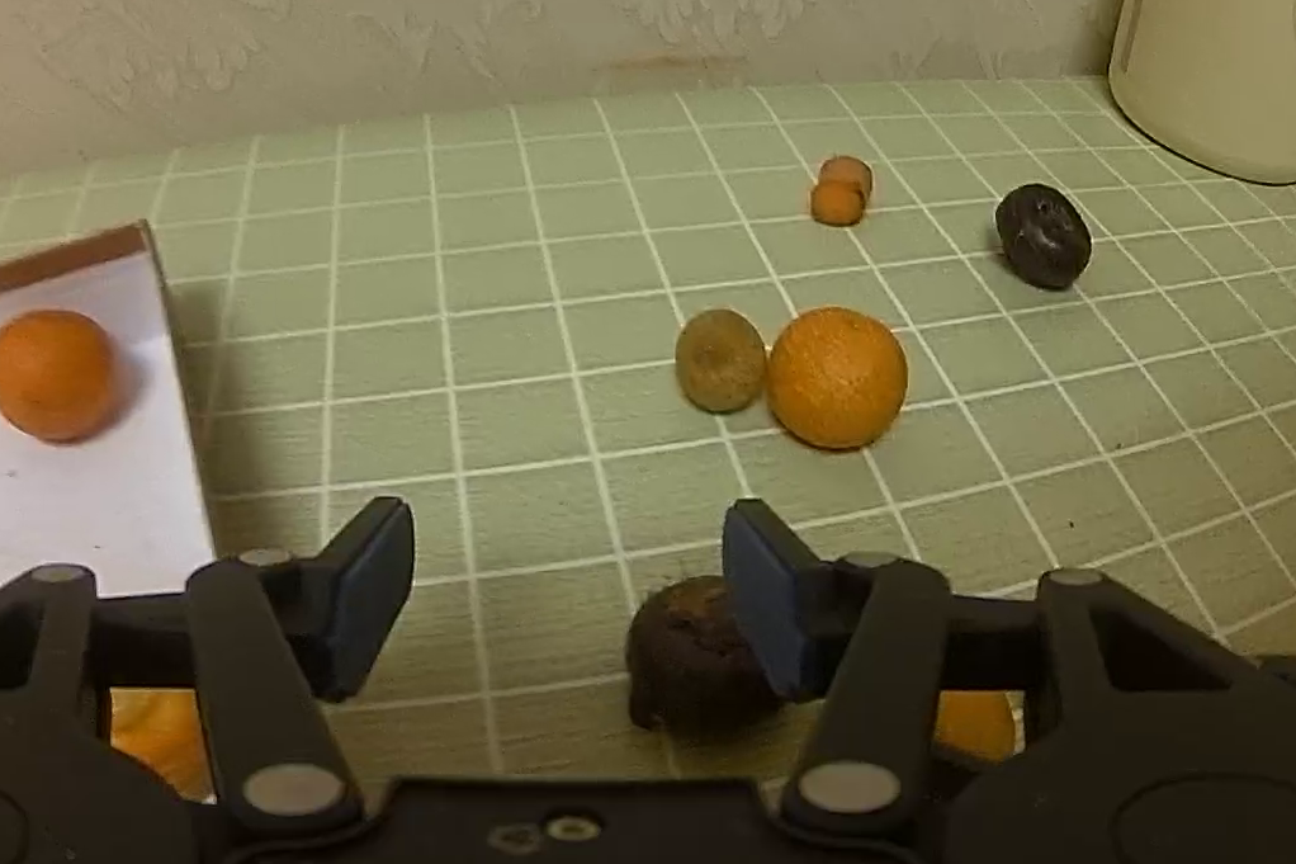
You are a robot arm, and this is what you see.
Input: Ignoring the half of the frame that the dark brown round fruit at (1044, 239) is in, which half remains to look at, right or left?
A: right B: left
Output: B
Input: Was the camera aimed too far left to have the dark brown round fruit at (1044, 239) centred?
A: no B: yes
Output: B
